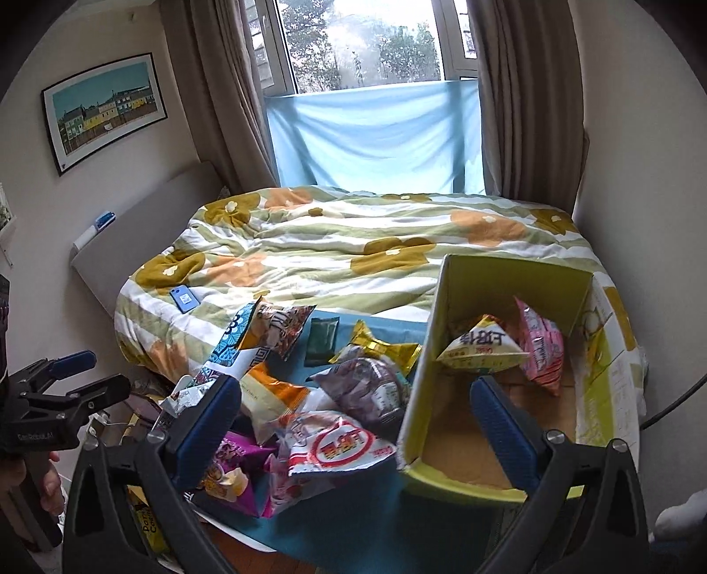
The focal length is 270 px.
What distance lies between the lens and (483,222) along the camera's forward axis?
0.876 meters

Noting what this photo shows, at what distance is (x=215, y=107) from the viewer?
42.19 inches

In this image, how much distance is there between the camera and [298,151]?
1449 mm

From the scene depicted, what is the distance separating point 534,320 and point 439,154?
1283mm

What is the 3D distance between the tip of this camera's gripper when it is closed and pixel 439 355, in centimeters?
22.4

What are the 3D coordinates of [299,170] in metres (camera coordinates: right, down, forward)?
(-0.350, -0.816, 1.543)

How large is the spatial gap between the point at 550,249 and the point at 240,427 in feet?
3.365

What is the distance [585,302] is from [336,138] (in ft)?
4.773

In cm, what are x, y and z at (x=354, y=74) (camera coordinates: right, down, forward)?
(-0.3, -120.3, 107.3)

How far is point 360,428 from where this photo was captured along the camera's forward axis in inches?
9.80

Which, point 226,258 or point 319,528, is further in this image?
point 226,258

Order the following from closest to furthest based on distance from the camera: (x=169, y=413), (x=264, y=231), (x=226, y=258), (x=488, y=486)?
1. (x=488, y=486)
2. (x=169, y=413)
3. (x=226, y=258)
4. (x=264, y=231)

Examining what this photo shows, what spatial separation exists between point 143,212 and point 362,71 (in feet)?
4.363

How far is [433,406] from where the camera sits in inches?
12.69

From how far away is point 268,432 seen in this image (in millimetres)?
309

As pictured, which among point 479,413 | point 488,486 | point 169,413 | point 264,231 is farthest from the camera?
point 264,231

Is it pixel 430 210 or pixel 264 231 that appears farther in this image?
pixel 264 231

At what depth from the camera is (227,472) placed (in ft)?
0.793

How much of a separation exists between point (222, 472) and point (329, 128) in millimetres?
1574

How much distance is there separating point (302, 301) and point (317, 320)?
13.19 inches

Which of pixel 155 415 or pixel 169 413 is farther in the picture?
pixel 155 415

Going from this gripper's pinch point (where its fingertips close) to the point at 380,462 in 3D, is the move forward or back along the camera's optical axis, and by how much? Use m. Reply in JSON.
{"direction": "forward", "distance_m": 0.098}

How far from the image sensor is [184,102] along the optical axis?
1051 mm

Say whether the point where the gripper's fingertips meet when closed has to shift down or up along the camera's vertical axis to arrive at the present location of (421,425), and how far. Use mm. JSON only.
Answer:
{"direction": "down", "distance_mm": 94}

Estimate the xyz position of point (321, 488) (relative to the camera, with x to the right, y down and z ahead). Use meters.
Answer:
(-0.040, 0.220, 0.261)

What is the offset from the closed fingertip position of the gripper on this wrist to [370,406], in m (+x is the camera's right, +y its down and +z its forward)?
(0.016, 0.078, 0.149)

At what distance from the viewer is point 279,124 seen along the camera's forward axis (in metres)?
1.325
